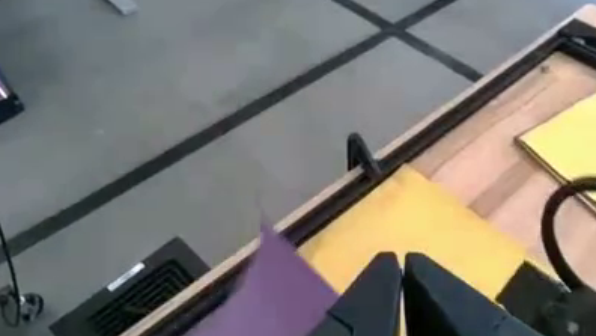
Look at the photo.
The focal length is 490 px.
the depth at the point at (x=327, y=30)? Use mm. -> Roughly 2304 millimetres from the viewpoint.
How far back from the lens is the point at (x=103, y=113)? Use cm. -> Close to 202.0 centimetres.
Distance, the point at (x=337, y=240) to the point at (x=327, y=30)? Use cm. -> Looks like 188.1 centimetres.
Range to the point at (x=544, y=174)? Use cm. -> 61.6 centimetres from the camera.
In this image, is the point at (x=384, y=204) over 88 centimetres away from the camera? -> no
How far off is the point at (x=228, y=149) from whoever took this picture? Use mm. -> It's about 1825 millimetres away.
